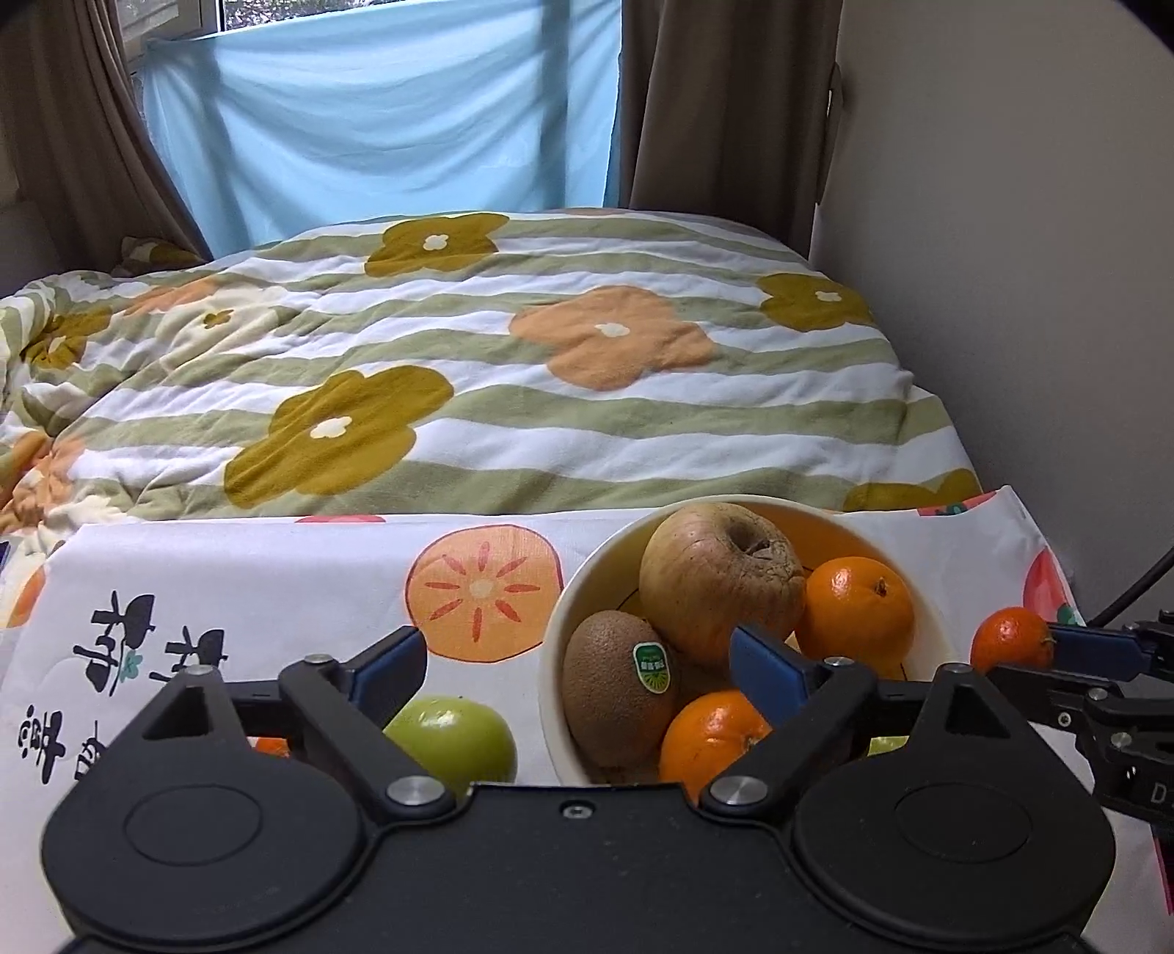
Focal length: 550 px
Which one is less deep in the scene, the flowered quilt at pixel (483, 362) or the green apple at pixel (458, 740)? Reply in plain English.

I'd say the green apple.

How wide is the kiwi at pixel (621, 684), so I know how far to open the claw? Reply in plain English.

Around 4.6 cm across.

